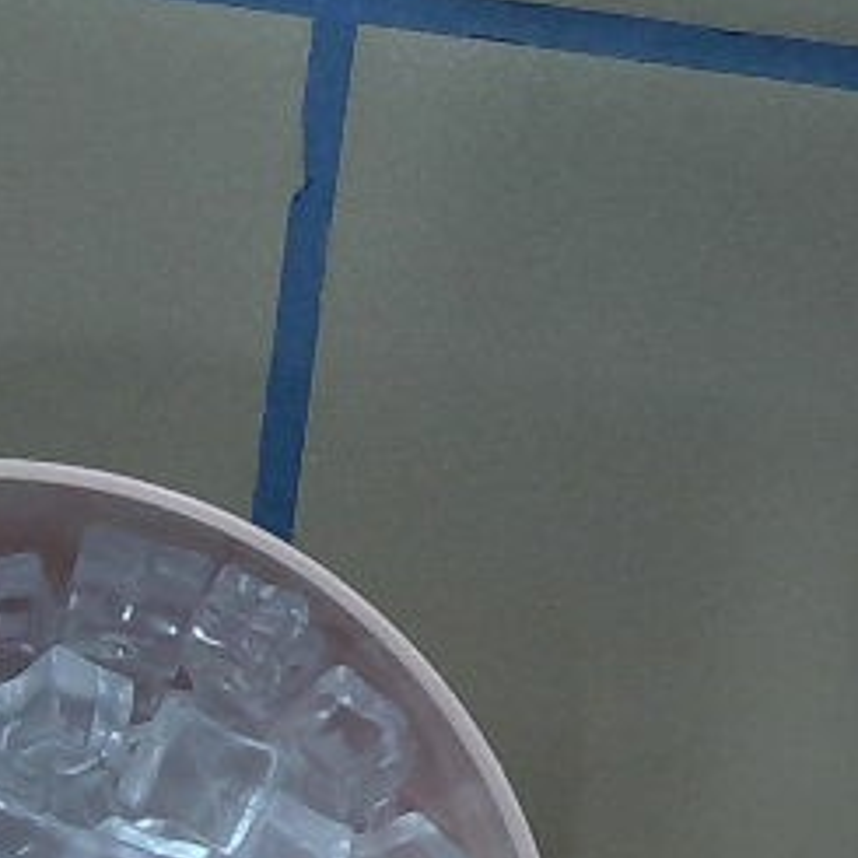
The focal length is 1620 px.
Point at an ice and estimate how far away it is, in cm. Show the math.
Location: (131, 597)
Opposite edges: (69, 598), (178, 635)
Apparent size = sqrt((178 - 69)**2 + (635 - 598)**2) = 115 px
Physical size ~ 2.3 cm
Distance from the camera = focal length * physical size / apparent size = 1620 * 2.3 / 115 = 32.4 cm
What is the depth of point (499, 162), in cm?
37.8
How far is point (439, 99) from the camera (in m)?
0.378
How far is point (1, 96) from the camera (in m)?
0.374
